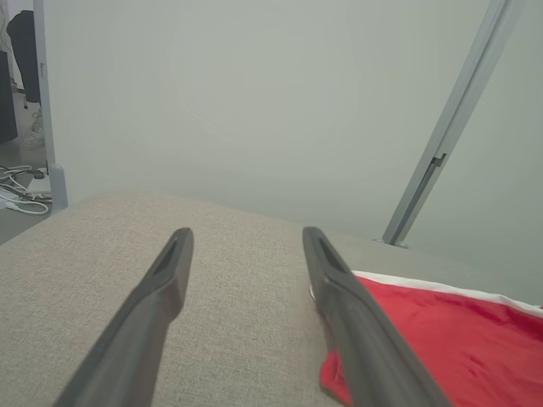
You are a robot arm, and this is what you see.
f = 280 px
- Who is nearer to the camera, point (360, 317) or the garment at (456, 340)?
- Point (360, 317) is nearer the lens.
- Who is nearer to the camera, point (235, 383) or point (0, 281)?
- Point (235, 383) is nearer the lens.
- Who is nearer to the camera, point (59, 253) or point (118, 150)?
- Point (59, 253) is nearer the lens.
